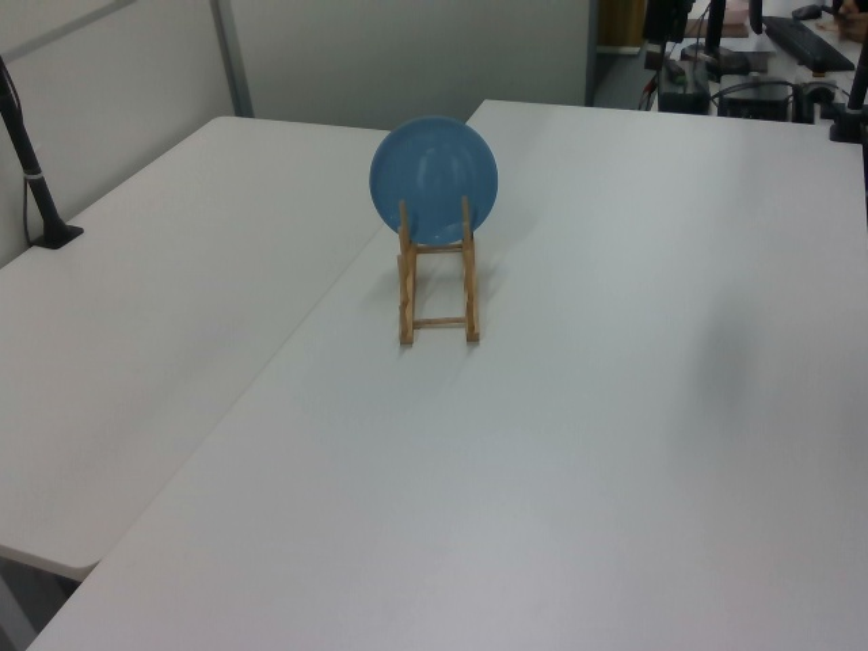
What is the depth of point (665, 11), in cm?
95.5
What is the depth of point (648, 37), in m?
0.979
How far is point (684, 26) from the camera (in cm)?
106.8
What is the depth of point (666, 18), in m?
0.960
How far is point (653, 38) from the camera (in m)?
0.977
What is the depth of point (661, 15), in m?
0.959
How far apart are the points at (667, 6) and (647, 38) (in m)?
0.043
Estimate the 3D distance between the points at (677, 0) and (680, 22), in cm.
8.6
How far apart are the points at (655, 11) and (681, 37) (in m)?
0.135
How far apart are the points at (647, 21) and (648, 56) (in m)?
0.051
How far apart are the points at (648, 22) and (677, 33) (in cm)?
12.6
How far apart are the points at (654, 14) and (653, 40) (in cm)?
2.9
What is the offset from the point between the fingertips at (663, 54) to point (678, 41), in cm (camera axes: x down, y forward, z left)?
-2.6, 2.5, -2.6
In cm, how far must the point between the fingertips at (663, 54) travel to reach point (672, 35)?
4.5
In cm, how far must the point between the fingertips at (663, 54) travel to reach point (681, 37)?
4.6
